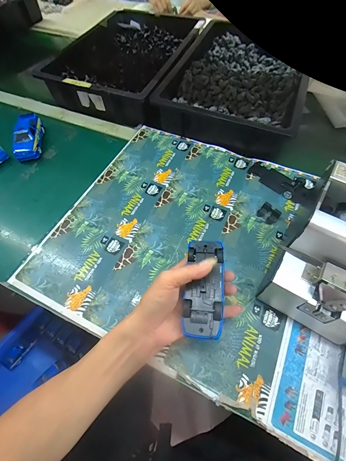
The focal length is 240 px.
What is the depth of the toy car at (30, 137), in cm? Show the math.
Endpoints: (29, 113), (27, 161)
True size ≈ 11.3 cm
Size in pixels = √((29 − 27)² + (161 − 113)²) = 48 px
Depth = focal length × true size ÷ size in pixels = 240 × 11.3 ÷ 48 = 56.5 cm
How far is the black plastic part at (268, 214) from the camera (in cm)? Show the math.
Endpoints: (260, 207), (277, 220)
True size ≈ 4.0 cm
Size in pixels = √((277 − 260)² + (220 − 207)²) = 21 px
Depth = focal length × true size ÷ size in pixels = 240 × 4.0 ÷ 21 = 45.7 cm
